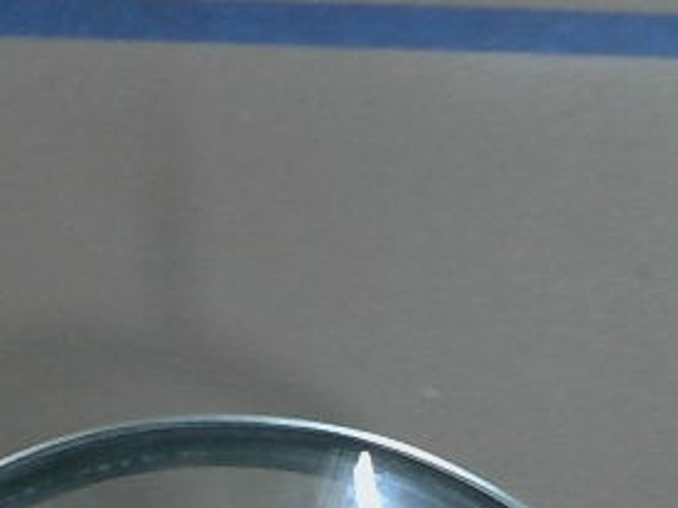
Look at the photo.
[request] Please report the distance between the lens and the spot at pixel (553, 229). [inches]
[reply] About 9.7 in.
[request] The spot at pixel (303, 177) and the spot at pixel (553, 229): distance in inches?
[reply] About 2.1 in.
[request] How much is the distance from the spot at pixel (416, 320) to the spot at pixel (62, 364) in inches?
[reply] About 2.8 in.
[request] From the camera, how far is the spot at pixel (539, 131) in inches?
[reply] About 9.9 in.
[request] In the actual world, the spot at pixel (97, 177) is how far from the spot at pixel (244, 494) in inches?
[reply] About 2.8 in.
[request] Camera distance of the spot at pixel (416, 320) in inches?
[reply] About 9.3 in.
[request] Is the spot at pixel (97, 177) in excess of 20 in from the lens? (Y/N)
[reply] N.
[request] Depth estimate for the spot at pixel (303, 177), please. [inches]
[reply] About 9.4 in.
